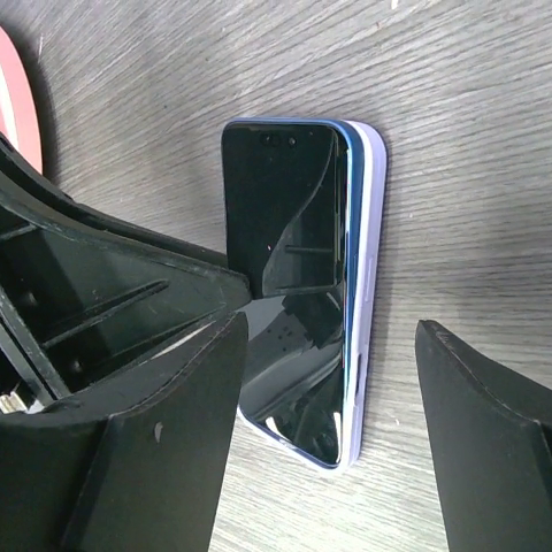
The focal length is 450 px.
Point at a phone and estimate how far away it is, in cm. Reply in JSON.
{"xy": [304, 178], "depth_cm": 16.9}
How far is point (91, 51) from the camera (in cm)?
28.3
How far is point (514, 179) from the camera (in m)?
0.138
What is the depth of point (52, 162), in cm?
35.0
